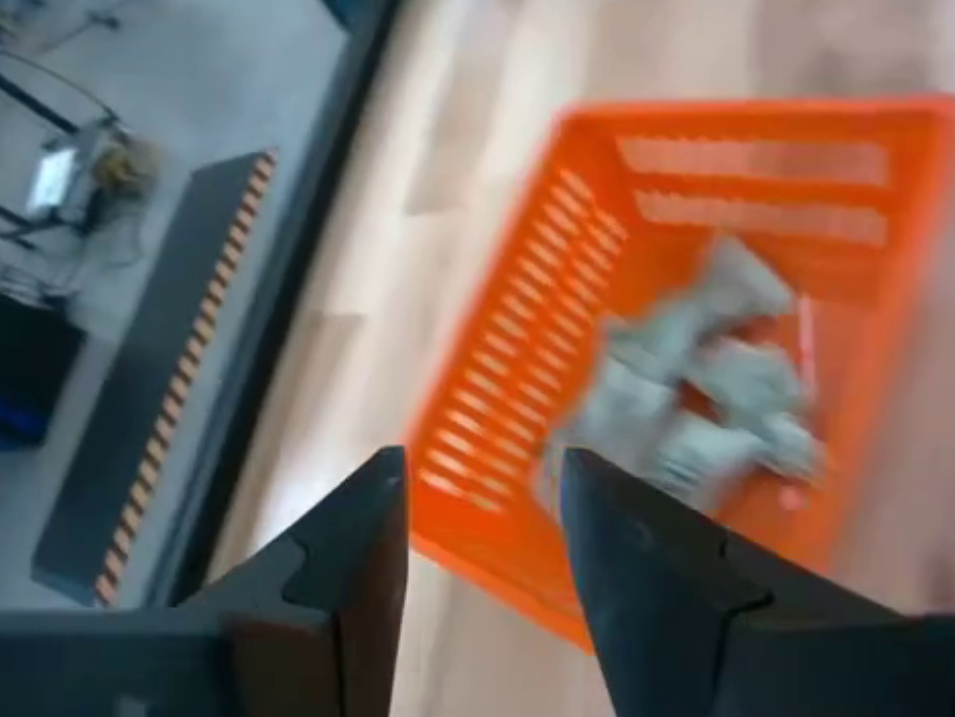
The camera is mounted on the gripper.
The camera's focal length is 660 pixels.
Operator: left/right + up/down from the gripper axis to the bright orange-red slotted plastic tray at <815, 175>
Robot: You'd move 4.2 in to the right and 1.6 in up.
